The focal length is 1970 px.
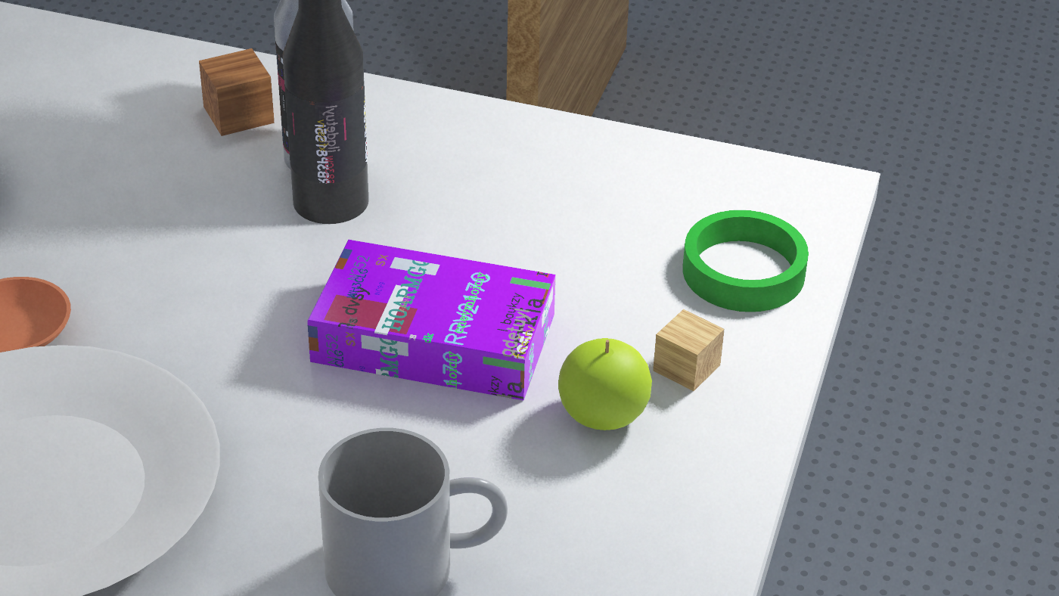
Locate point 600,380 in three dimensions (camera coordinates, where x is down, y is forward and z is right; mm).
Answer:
(56, 1333, 48)

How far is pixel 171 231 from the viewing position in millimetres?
1531

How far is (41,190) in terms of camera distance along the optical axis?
156.7cm

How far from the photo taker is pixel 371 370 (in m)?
1.409

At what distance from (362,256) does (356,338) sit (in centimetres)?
8.1

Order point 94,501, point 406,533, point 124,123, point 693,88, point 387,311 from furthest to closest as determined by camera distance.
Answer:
point 693,88, point 124,123, point 387,311, point 94,501, point 406,533

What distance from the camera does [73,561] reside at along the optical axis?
1262mm

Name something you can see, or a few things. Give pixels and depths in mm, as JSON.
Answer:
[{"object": "cube", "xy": [237, 91], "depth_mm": 1608}, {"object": "box", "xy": [433, 319], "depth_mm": 1396}]

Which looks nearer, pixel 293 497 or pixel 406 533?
pixel 406 533

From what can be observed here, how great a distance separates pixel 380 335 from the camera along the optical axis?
4.544 ft

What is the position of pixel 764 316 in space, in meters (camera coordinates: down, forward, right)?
(0.014, 1.468, 0.175)

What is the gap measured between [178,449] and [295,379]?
0.111 metres

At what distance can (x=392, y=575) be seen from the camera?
1218mm

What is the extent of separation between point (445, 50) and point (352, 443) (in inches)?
87.05

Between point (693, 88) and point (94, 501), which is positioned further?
point (693, 88)

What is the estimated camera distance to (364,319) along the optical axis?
139.4 cm

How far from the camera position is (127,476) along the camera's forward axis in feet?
4.340

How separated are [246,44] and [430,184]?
188.7 cm
